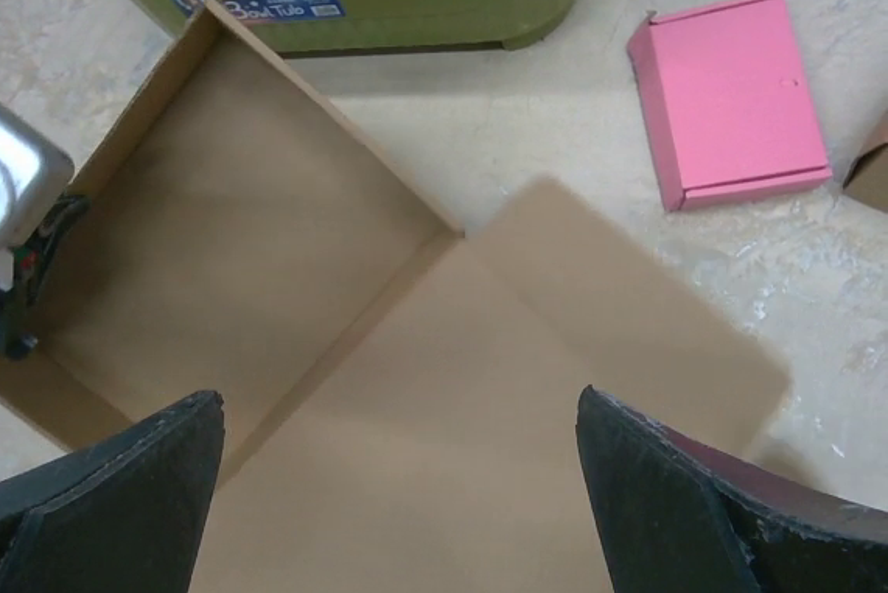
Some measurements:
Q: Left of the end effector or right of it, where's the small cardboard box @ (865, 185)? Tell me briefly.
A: Right for the small cardboard box @ (865, 185).
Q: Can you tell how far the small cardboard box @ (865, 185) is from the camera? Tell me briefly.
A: Its depth is about 0.351 m.
